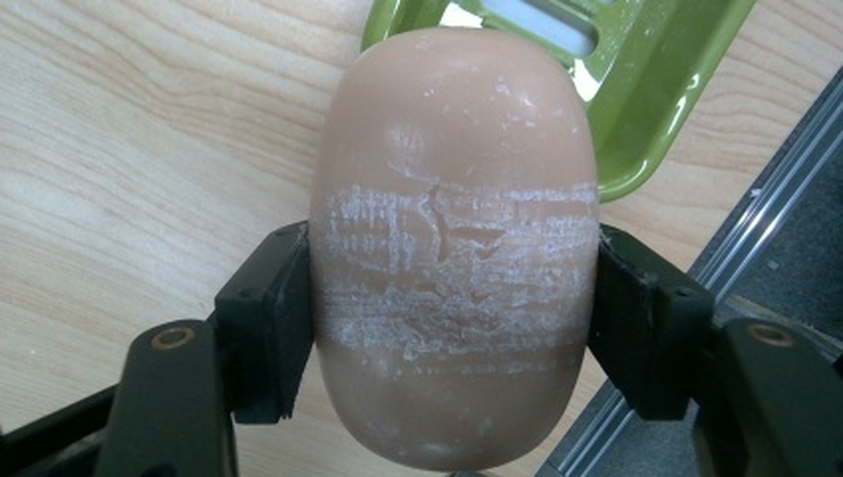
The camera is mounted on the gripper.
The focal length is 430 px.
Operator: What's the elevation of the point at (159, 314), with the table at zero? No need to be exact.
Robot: approx. 0.00 m
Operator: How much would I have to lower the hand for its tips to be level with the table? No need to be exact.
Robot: approx. 0.05 m
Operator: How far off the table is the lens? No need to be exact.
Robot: approx. 0.16 m
